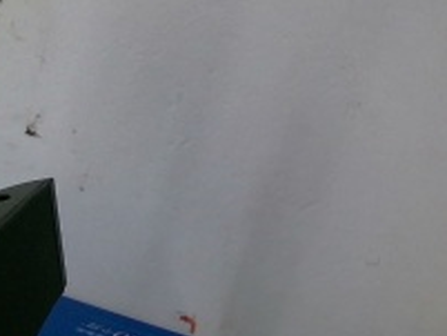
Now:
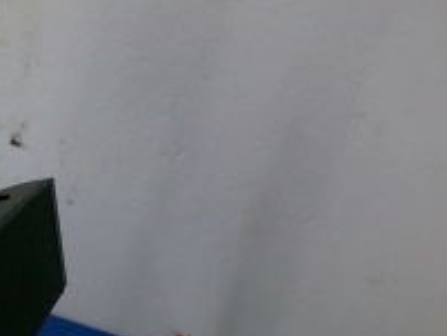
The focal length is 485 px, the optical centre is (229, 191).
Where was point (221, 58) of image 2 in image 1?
[225, 52]
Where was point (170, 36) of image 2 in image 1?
[177, 32]
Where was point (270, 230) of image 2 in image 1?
[271, 215]
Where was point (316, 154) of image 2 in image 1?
[316, 143]
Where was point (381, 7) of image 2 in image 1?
[377, 3]
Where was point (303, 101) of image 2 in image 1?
[303, 92]
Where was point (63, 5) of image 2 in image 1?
[77, 3]
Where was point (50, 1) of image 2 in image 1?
out of view
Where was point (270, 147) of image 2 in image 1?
[271, 136]
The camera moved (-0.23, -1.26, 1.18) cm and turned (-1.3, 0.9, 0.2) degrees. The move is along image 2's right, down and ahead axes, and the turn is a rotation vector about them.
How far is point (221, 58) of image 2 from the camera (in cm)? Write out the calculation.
Match in image 1: (225, 52)
Lens distortion: small
With the camera's turn undone = (225, 52) rotated by (1.3, -0.9, -0.2) degrees = (217, 40)
Disparity in y = 40 - 58 = -18 px
Pixels from centre = 40 - 191 = -151 px
Depth = (focal length · move down - pixels from centre · move ahead) / disparity = (485 · (-1.26) - (-151) · 1.18) / (-18) = (-611.1 - (-178.18)) / (-18) = -432.92 / (-18) = 24.1 cm
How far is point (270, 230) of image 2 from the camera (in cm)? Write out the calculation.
Match in image 1: (271, 215)
Lens distortion: small
With the camera's turn undone = (271, 215) rotated by (1.3, -0.9, -0.2) degrees = (263, 204)
Disparity in y = 204 - 230 = -26 px
Pixels from centre = 204 - 191 = 13 px
Depth = (focal length · move down - pixels from centre · move ahead) / disparity = (485 · (-1.26) - 13 · 1.18) / (-26) = (-611.1 - 15.34) / (-26) = -626.44 / (-26) = 24.1 cm
